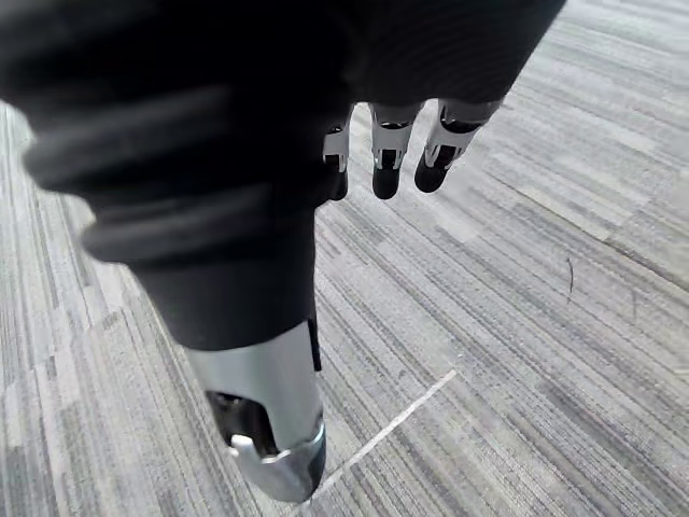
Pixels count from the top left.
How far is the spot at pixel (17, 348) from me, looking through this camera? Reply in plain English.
661 mm, roughly.
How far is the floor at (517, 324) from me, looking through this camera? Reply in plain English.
461 mm, roughly.
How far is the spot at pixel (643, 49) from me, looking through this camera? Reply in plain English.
680 mm, roughly.
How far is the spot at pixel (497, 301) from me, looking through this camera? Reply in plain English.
484 mm, roughly.
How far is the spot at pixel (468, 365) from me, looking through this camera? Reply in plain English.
448 mm, roughly.
